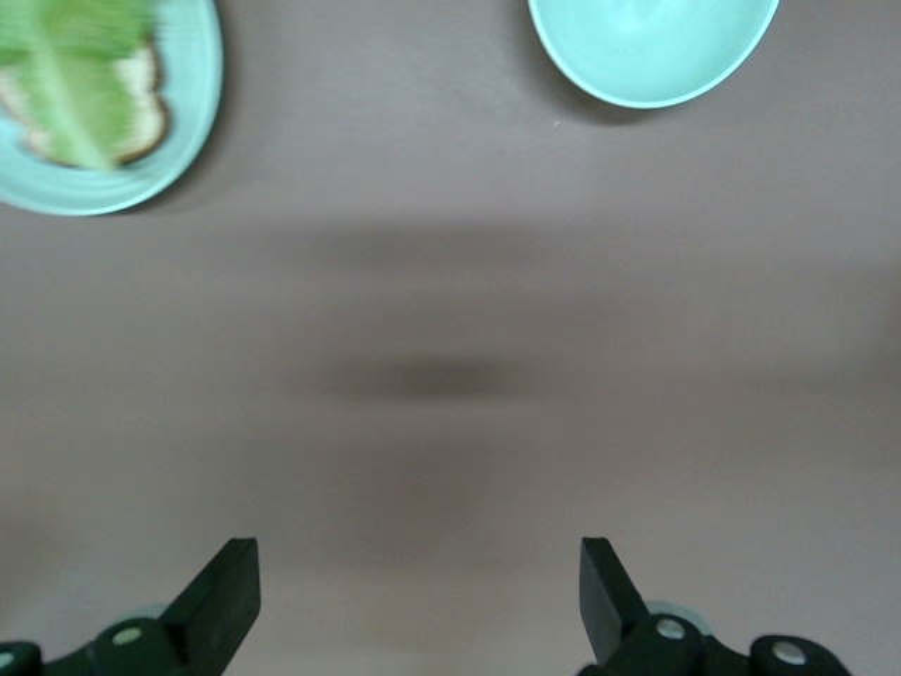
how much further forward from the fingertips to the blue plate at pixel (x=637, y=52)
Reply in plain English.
The blue plate at pixel (x=637, y=52) is 178 mm ahead.

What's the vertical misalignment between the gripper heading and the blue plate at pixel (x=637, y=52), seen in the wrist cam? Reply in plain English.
Shift 221 mm up to line up.

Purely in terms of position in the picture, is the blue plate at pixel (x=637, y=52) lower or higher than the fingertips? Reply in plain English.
The blue plate at pixel (x=637, y=52) is higher in the picture.

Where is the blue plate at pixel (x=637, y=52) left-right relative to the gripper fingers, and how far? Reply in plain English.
118 mm to the right.

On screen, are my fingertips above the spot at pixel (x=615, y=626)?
Yes.

